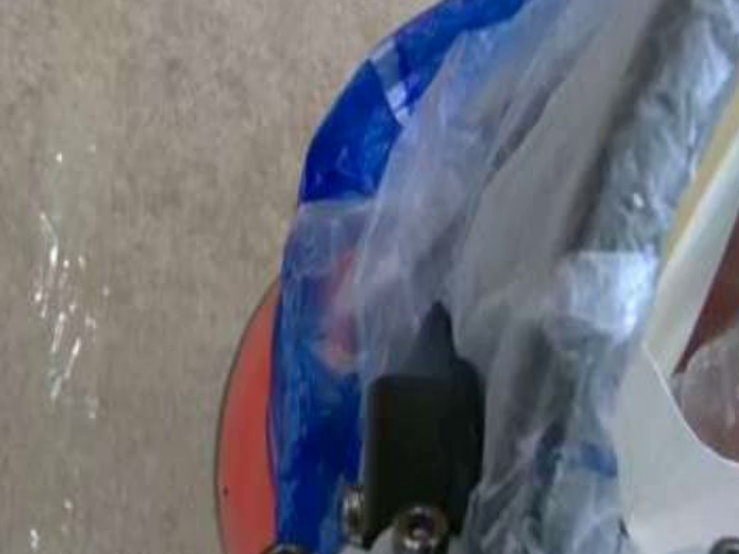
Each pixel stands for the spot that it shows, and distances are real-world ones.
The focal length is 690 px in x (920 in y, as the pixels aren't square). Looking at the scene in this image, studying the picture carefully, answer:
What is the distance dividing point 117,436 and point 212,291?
3.93 inches

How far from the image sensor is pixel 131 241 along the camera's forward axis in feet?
1.56

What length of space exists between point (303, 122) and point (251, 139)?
0.05 m

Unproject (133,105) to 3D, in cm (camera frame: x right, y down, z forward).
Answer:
(-16.9, -9.1, 51.1)

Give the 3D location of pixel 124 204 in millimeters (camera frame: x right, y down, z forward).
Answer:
(-167, -37, 482)

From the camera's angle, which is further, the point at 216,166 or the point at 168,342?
the point at 216,166

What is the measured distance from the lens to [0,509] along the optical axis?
389mm

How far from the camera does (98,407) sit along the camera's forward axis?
42.9 centimetres

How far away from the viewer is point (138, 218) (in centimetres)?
48.2

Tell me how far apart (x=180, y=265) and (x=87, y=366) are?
0.266 feet

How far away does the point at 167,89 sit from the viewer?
526mm

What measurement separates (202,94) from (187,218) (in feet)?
0.27

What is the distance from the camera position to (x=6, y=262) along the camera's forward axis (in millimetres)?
439

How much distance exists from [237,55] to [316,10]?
0.09m

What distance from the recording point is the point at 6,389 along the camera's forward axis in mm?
413

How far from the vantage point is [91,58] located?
51.1 centimetres

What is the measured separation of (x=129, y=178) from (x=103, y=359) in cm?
10.3

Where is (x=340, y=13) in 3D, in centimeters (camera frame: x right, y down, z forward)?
(-2.5, -17.1, 61.8)

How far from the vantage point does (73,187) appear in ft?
1.55
